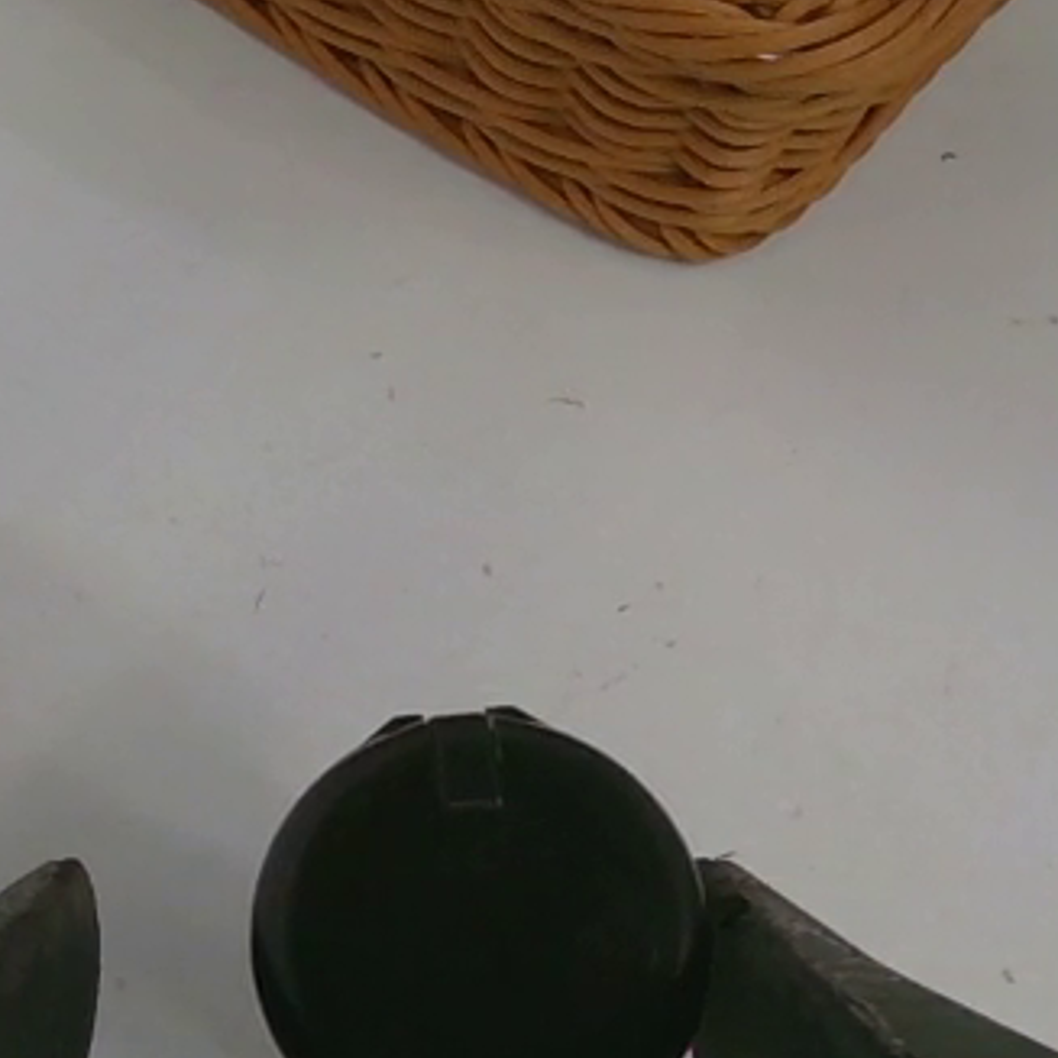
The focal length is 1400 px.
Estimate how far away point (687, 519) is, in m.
0.26
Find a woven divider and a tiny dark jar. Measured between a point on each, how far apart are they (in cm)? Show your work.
Woven divider: pixel (664, 85), depth ≈ 23.1 cm
Tiny dark jar: pixel (477, 901), depth ≈ 12.2 cm
Offset across the image ≈ 12.8 cm
Depth offset = 23.1 − 12.2 = 10.9 cm
Distance = √(offset across the image² + depth offset²) = √(12.8² + 10.9²) = 16.8 cm
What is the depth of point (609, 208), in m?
0.27
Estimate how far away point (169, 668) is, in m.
0.24
